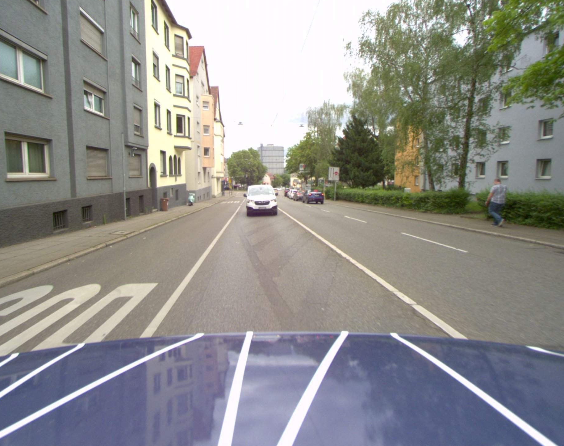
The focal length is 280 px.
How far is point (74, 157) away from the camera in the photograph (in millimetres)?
9256

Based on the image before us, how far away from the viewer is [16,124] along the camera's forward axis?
670 centimetres

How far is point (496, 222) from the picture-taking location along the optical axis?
39.3ft

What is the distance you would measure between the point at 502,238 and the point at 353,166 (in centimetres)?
2322

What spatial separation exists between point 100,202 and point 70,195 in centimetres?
179

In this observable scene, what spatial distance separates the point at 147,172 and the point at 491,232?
1685 centimetres

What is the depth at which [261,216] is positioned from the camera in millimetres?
15664

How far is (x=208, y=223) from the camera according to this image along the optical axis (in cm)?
1387

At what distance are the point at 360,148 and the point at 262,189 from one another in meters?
20.0

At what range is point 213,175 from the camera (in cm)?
4748

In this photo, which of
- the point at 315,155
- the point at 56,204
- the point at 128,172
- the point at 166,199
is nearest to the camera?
the point at 56,204

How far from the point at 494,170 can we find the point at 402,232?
19364 mm

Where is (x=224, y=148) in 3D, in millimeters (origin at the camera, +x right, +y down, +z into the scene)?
(-11704, -14818, 53621)

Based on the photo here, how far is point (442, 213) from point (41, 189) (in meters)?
19.0

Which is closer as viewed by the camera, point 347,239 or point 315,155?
point 347,239

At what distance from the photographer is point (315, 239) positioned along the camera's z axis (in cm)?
885

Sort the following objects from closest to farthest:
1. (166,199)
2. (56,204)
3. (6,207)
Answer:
(6,207), (56,204), (166,199)

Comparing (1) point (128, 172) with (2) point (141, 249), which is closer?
(2) point (141, 249)

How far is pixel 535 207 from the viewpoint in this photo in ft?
37.7

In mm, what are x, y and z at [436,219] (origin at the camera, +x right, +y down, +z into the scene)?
(7547, -260, 15062)

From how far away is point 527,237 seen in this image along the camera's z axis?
10219mm

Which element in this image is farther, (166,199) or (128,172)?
(166,199)

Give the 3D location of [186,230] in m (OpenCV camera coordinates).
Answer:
(-4.07, 0.32, 11.52)
